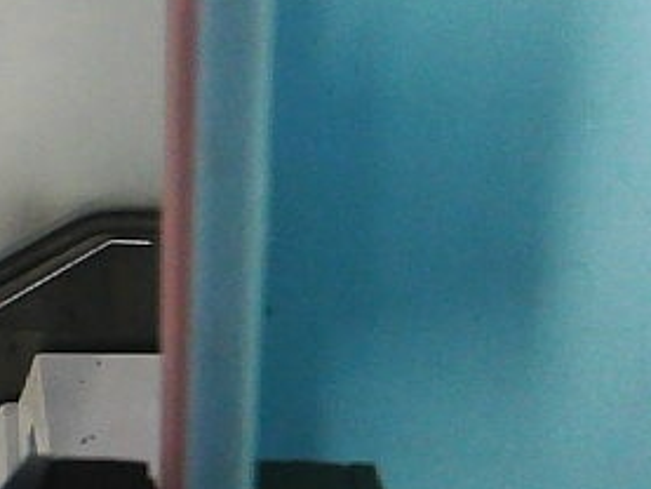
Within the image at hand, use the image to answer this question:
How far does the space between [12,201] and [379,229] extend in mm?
872

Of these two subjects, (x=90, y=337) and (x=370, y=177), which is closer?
(x=370, y=177)

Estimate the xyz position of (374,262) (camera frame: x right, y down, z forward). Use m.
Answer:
(0.006, 0.002, 0.155)

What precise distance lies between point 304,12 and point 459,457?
65mm

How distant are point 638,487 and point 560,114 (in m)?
0.05

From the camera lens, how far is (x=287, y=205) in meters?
0.15

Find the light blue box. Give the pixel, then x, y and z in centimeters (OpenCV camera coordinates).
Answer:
[584,252], at (3.4, 0.1, 16.0)

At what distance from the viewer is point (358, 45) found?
15.3cm

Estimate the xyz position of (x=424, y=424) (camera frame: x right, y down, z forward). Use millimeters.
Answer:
(13, 25, 161)

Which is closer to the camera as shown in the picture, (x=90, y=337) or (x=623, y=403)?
(x=623, y=403)

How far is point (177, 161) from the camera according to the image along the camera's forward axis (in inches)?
3.87

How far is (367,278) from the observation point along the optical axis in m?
0.15

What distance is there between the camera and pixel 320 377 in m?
0.16

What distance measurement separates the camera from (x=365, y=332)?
15.7 cm

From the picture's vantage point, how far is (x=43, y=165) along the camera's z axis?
1.01 meters

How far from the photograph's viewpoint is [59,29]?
1.02 meters

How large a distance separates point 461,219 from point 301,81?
2.8cm

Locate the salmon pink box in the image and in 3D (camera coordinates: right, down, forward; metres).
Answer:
(182, 132), at (-0.012, -0.010, 0.098)
